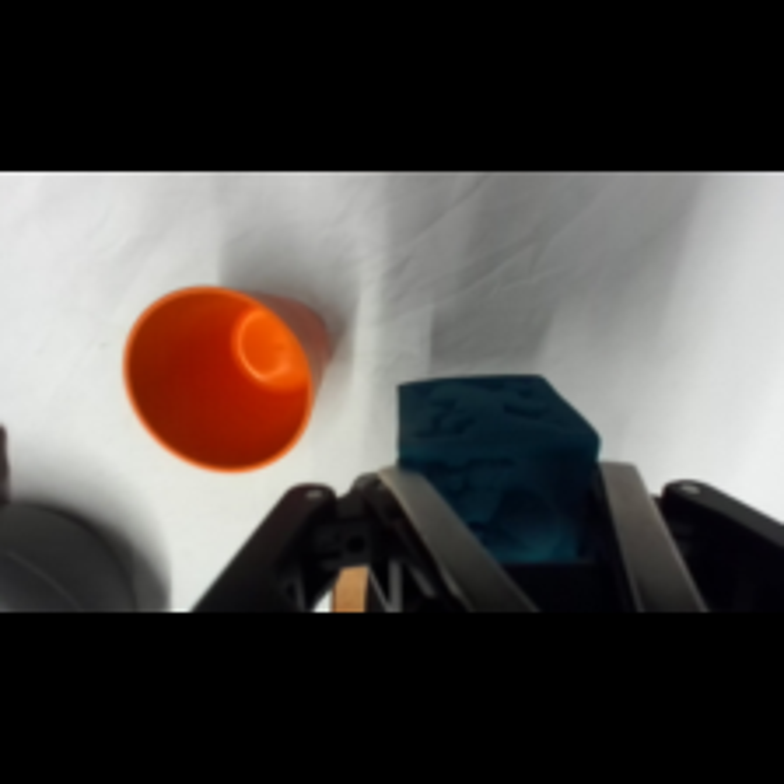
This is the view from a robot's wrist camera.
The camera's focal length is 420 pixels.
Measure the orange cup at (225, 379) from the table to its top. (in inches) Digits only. 3.2
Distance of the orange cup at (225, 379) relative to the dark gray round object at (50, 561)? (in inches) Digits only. 5.6
